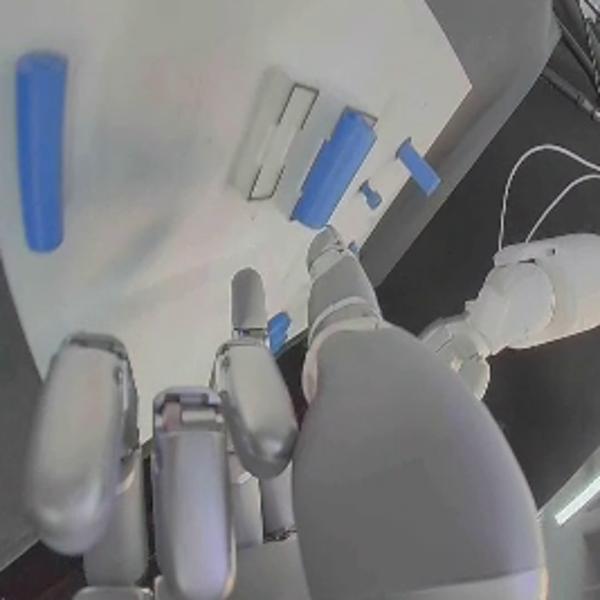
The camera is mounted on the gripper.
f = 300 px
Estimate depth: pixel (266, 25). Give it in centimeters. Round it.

11 cm

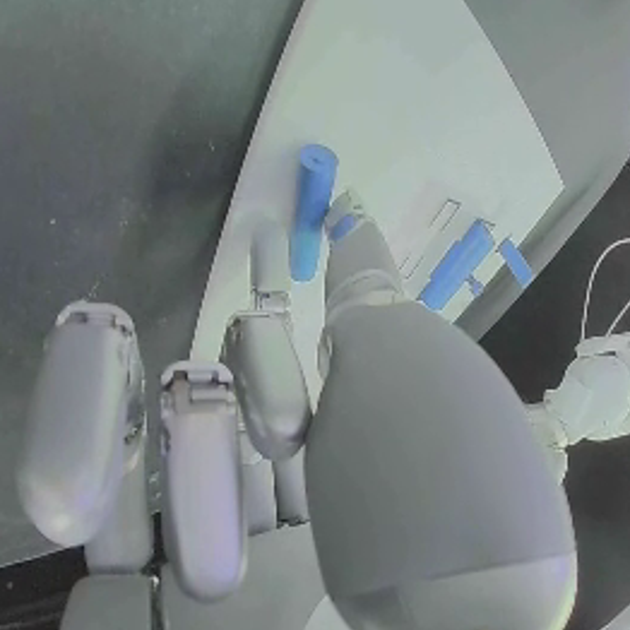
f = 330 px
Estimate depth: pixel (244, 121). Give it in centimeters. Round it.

10 cm

